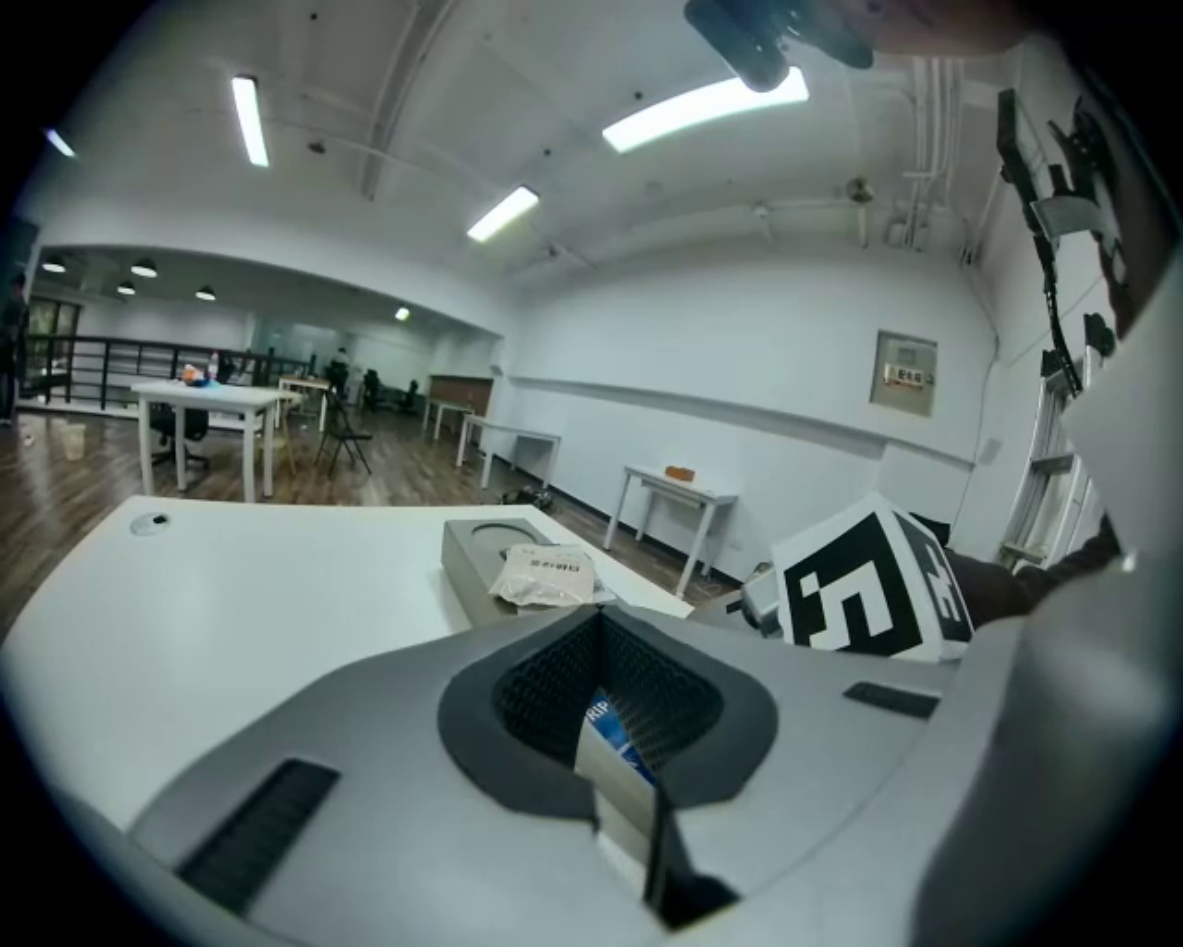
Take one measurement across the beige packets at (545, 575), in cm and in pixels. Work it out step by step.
Real size ≈ 8.7 cm
Opposite edges: (498, 573), (596, 578)
Size in pixels = √((596 - 498)² + (578 - 573)²) = 98 px
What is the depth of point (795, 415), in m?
1.810
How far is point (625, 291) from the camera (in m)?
2.899
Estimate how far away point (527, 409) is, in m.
4.089
